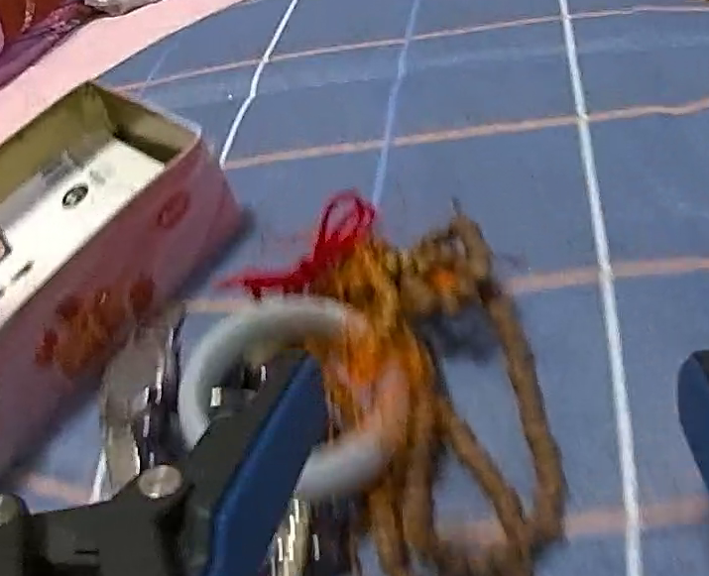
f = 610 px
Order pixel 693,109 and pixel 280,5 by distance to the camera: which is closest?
It looks like pixel 693,109 is nearer.
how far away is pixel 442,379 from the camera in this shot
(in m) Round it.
The depth is 0.20 m.
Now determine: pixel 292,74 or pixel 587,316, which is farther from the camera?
Pixel 292,74 sits farther back.
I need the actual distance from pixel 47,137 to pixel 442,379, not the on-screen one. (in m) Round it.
It's about 0.28 m.
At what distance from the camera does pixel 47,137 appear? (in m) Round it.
It's about 0.33 m away.
